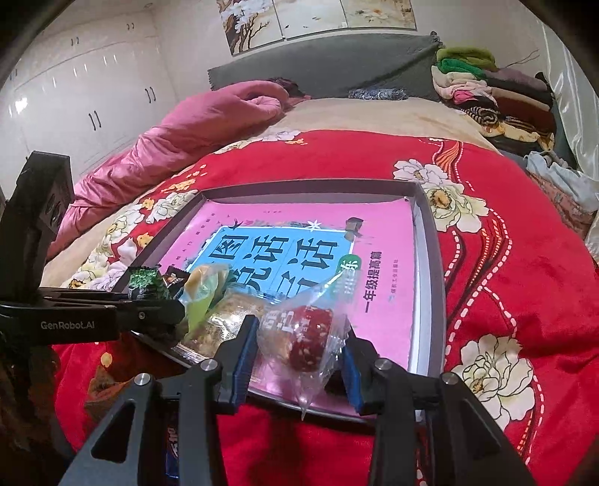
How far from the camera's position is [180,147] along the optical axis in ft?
2.06

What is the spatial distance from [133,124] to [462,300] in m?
2.89

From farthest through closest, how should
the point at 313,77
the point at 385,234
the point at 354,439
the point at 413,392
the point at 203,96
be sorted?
the point at 313,77
the point at 203,96
the point at 385,234
the point at 354,439
the point at 413,392

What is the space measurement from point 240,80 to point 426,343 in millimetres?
2431

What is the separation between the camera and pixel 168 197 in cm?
38.5

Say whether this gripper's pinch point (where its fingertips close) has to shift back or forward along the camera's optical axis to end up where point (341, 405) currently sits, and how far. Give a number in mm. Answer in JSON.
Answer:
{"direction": "back", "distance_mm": 22}

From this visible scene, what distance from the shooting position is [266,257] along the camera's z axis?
221 millimetres

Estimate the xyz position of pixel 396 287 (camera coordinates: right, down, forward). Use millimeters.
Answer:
(76, 19, 163)

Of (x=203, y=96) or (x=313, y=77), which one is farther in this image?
(x=313, y=77)

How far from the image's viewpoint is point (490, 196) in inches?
8.48

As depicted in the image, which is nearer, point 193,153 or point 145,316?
point 145,316

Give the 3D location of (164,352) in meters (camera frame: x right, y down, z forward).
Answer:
(-0.097, 0.067, 0.139)

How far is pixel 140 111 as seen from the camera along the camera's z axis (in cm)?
170.7

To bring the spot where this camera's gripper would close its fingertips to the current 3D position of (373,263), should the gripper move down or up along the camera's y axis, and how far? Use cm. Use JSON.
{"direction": "up", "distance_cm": 3.5}

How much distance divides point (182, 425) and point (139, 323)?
107 mm

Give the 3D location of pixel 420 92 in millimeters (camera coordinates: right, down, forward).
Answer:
(948, -1299, 1211)

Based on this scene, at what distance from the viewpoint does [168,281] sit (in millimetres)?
204

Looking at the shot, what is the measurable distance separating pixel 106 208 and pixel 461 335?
903mm

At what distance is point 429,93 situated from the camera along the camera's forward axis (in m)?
1.18

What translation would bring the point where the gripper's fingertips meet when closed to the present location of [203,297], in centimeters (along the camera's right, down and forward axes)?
(-7.2, -0.9, 3.4)

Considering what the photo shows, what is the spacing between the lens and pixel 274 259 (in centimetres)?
21.6

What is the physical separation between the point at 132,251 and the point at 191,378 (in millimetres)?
312

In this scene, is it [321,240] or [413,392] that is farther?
[321,240]

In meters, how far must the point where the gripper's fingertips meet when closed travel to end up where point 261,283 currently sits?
0.08

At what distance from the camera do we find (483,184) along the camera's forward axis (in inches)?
9.63

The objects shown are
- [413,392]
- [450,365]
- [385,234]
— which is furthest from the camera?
[385,234]

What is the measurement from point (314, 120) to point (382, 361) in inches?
34.67
